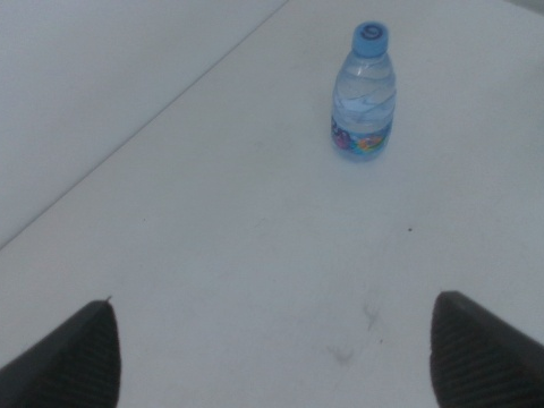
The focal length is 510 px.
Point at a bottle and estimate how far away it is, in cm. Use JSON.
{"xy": [363, 96], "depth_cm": 48.6}
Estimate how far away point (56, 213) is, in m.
0.620
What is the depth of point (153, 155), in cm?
64.5
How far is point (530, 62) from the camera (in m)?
0.623
